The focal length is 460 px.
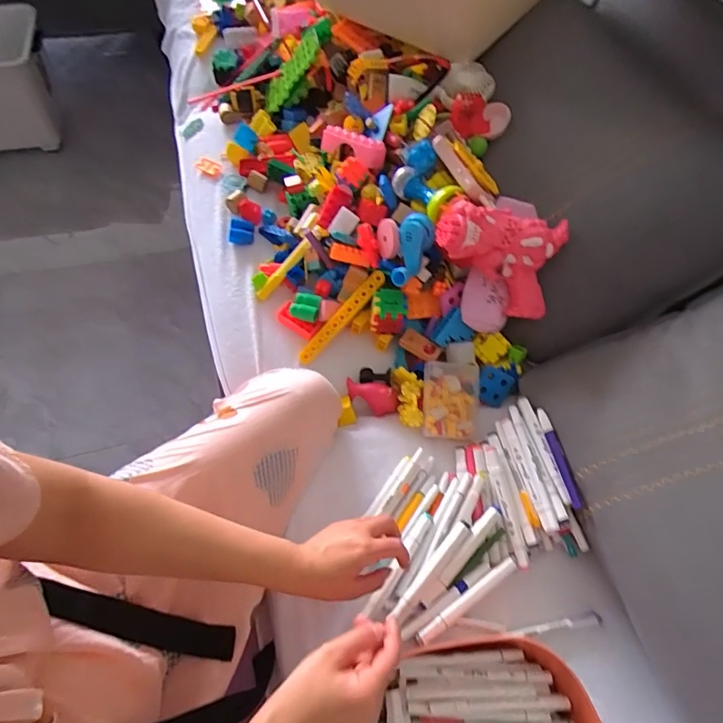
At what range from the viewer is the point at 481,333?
68.5cm

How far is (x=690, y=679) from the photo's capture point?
0.48m

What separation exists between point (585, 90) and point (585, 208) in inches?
6.63

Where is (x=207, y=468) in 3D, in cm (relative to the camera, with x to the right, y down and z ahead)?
(-17.5, 12.3, 52.4)

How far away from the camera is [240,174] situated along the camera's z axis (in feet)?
2.79

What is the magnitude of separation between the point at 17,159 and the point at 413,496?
1.51 m

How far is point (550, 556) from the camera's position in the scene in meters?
0.58

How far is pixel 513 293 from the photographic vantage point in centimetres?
64.8

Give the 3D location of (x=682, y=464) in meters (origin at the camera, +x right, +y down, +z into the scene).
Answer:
(0.349, 0.112, 0.499)

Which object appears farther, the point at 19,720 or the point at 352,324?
the point at 352,324

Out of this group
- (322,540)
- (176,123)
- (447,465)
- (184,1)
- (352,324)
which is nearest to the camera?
(322,540)

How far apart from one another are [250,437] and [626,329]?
548mm

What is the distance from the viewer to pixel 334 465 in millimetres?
614

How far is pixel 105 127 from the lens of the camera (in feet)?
4.33

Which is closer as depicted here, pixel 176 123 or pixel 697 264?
pixel 697 264

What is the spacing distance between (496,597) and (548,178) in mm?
587

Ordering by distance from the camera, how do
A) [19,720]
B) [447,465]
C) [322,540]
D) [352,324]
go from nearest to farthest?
1. [19,720]
2. [322,540]
3. [447,465]
4. [352,324]

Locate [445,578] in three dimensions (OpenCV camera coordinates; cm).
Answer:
(9.9, 25.4, 53.8)

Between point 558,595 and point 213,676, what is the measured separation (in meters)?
0.41

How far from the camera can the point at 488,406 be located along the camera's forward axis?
2.287 feet

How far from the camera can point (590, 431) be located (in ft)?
1.86

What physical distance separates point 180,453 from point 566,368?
0.52 meters
